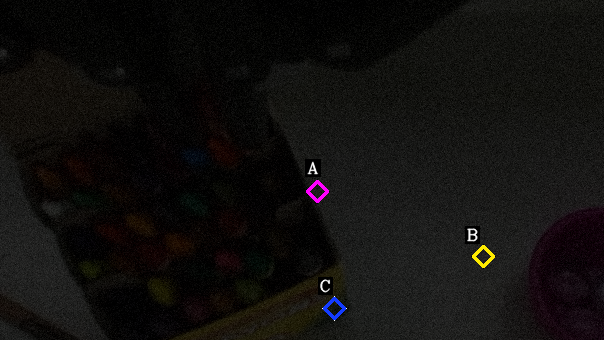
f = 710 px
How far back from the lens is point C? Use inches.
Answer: 11.0
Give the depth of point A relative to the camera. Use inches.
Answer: 12.8
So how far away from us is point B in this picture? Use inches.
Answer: 12.0
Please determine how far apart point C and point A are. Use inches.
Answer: 2.5
